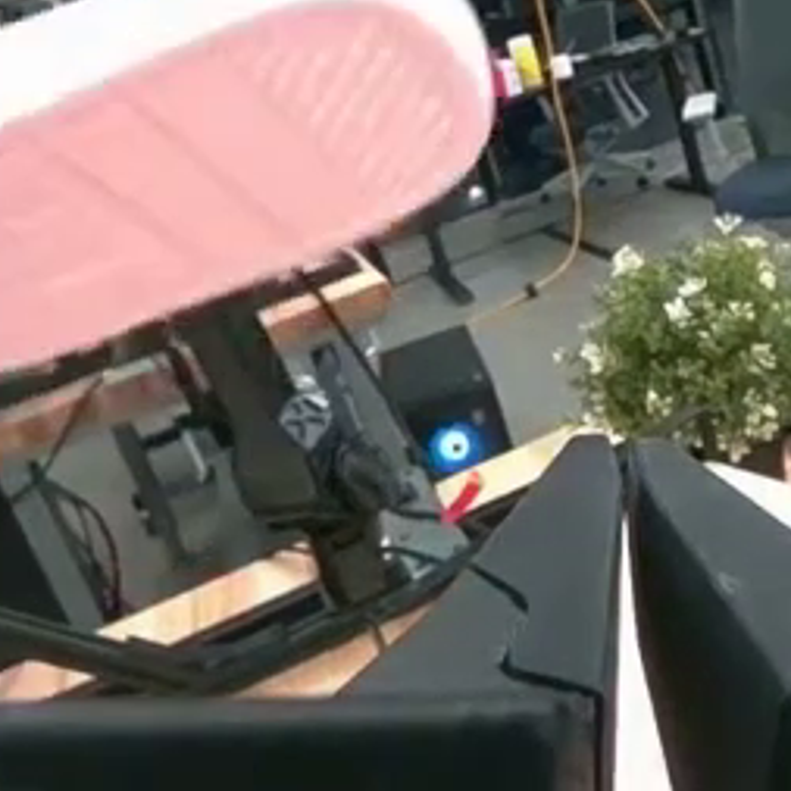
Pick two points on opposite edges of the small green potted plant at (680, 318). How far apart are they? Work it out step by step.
Physical size ≈ 15.4 cm
Edges: (637, 250), (761, 446)
Size in pixels = √((761 - 637)² + (446 - 250)²) = 232 px
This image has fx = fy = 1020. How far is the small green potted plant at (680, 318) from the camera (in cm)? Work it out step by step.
Depth = focal length · physical size / size in pixels = 1020 · 15.4 / 232 = 67.7 cm
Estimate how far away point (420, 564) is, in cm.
76.8
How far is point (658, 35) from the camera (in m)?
4.76
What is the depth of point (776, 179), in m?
3.08
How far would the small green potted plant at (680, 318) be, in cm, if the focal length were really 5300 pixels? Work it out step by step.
Depth = focal length · physical size / size in pixels = 5300 · 15.4 / 232 = 351.8 cm
